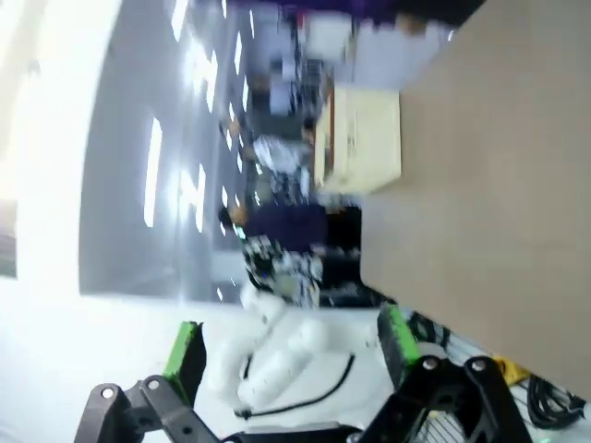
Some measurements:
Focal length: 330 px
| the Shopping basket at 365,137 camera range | 88.0 cm |
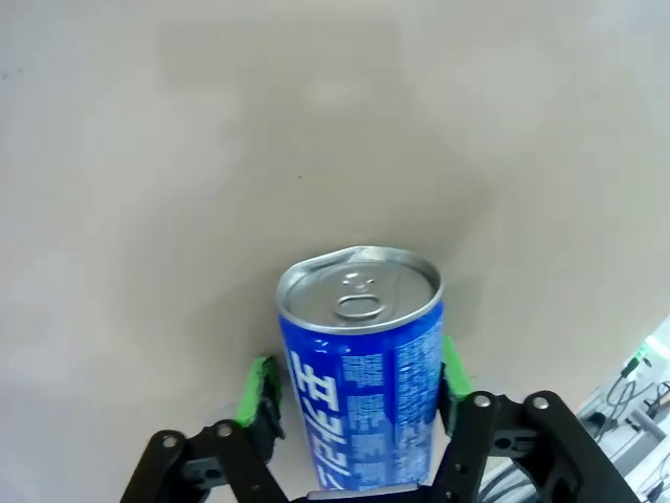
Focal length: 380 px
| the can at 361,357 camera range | 10.0 cm |
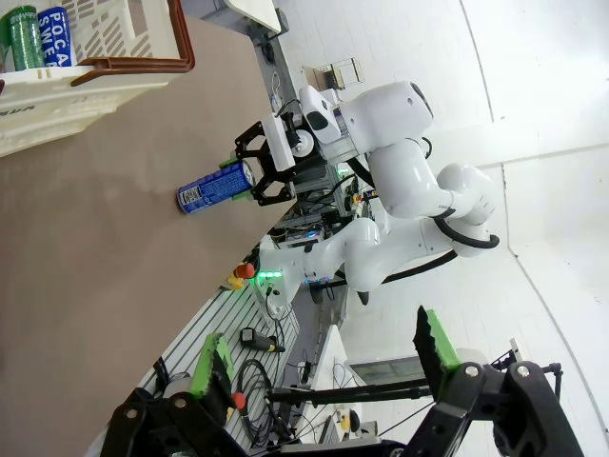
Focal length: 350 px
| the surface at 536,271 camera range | 345.3 cm |
